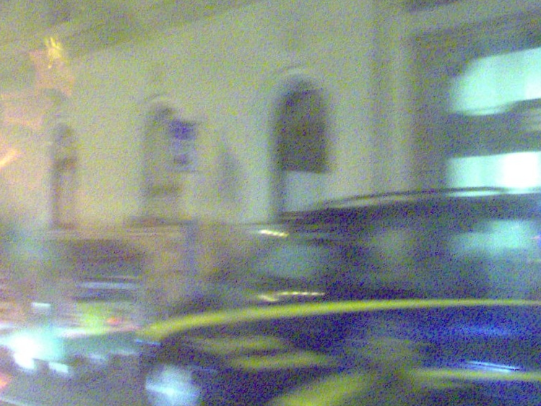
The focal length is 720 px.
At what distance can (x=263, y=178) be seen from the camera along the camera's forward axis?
10.3 meters

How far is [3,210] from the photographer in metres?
15.0

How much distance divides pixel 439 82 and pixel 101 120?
22.0 ft

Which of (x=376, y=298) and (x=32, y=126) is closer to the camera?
(x=376, y=298)

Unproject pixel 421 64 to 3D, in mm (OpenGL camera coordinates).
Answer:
(1759, 1566, -8448)

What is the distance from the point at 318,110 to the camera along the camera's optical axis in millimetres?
12194

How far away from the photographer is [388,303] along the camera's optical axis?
168 inches

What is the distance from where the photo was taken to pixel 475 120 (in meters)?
8.18

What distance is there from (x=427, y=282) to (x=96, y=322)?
370cm

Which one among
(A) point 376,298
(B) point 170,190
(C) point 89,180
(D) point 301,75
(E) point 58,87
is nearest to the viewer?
(A) point 376,298

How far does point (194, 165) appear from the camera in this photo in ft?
34.8

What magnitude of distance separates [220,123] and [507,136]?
4.42 meters

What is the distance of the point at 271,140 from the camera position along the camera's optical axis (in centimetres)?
1039

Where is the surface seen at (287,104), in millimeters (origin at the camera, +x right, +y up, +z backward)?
(242, 1410, -10705)

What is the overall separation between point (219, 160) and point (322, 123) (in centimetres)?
175

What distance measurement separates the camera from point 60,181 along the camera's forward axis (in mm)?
14338

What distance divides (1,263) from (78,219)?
18.1 feet

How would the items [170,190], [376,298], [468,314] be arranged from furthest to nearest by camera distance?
[170,190] → [376,298] → [468,314]

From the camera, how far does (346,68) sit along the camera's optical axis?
9.32 meters

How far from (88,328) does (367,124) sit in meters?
4.16

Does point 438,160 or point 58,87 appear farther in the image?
point 58,87

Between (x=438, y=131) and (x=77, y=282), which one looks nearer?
(x=77, y=282)

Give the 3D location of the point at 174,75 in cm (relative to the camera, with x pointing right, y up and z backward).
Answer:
(-154, 199, -1164)
